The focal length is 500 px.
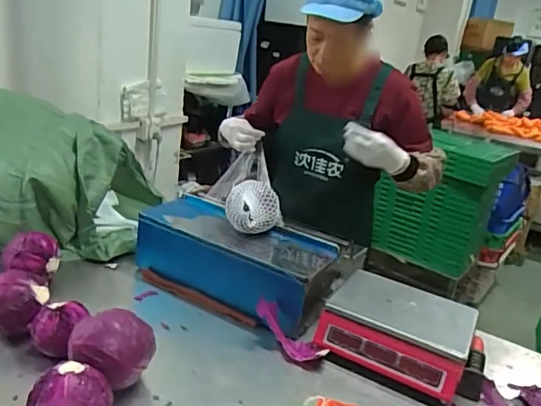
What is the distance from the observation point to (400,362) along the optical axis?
1000mm

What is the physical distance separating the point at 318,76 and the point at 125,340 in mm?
866

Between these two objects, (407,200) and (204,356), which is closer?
(204,356)

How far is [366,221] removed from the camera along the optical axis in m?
1.674

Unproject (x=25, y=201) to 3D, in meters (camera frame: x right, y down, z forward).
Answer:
(-0.605, -0.004, 1.205)

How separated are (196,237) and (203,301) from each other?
15.4 cm

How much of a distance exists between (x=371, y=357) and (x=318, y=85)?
28.68 inches

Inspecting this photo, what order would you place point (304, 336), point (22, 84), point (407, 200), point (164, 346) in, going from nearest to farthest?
point (164, 346), point (304, 336), point (22, 84), point (407, 200)

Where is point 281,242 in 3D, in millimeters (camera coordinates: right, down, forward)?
(28, 99, 1245)

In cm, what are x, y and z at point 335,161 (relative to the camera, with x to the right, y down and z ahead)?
(17.9, -11.4, 137.9)

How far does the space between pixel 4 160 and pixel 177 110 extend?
845 millimetres

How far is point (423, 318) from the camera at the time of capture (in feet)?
3.512

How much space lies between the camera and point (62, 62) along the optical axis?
1.708 metres

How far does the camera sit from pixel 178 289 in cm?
120.6

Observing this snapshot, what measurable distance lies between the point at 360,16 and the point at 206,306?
80.1 cm

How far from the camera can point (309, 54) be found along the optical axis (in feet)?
4.372

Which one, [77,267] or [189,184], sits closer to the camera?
[77,267]

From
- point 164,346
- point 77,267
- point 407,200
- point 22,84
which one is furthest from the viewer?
point 407,200

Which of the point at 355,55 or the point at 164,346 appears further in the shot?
the point at 355,55

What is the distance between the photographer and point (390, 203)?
226.2cm

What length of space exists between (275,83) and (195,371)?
33.95 inches

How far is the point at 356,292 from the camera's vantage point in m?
1.165

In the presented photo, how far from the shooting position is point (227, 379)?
3.155ft
